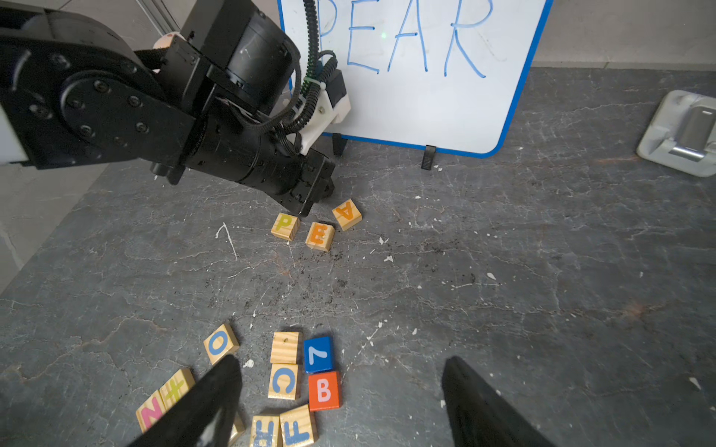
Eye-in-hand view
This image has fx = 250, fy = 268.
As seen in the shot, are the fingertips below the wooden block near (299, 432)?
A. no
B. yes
A
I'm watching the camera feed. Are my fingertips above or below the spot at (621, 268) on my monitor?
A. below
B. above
A
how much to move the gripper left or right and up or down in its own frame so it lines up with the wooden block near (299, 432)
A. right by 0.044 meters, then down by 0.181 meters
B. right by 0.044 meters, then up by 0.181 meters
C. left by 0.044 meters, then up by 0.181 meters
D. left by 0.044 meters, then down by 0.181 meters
D
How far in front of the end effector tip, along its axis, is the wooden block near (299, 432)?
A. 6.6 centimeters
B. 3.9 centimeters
A
